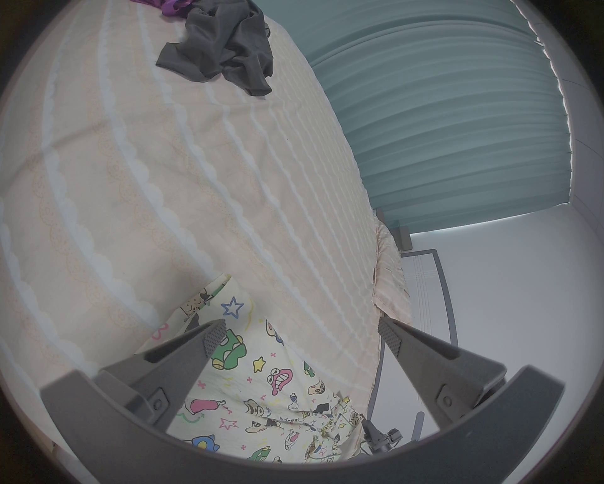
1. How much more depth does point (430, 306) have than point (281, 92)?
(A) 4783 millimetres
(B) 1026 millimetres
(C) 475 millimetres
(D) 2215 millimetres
C
